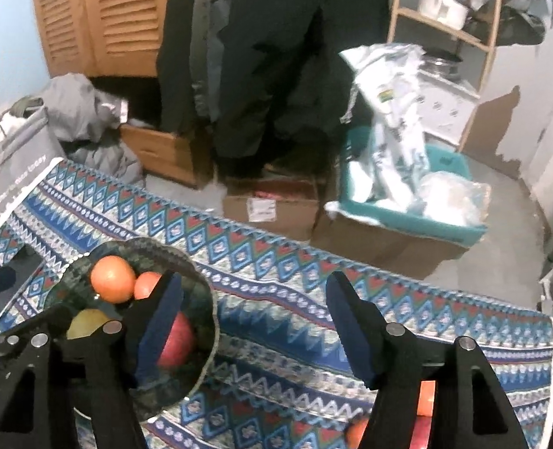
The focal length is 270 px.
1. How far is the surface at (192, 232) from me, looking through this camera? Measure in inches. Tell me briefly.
From where the picture was taken, the surface at (192, 232) is about 14.9 inches away.
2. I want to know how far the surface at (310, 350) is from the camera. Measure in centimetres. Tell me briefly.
The camera sees the surface at (310, 350) at a depth of 28.9 centimetres.
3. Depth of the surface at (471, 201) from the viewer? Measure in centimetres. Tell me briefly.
The range from the camera to the surface at (471, 201) is 45.7 centimetres.
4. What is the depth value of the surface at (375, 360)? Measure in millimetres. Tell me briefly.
The z-distance from the camera to the surface at (375, 360) is 69 millimetres.
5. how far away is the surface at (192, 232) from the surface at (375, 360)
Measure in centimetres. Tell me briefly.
Taking depth into account, the surface at (375, 360) and the surface at (192, 232) are 34.5 centimetres apart.
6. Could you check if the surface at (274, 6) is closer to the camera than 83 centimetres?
yes
